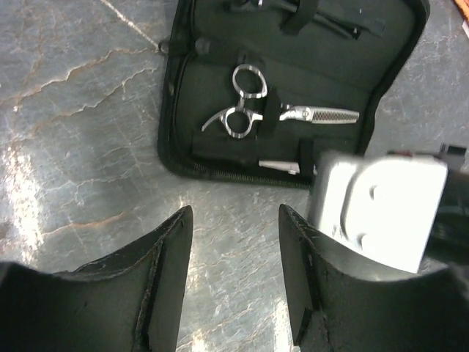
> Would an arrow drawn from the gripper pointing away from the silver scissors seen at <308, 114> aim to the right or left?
Left
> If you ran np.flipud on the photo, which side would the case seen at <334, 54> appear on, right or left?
Right
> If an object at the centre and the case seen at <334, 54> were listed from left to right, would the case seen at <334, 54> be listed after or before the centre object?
After
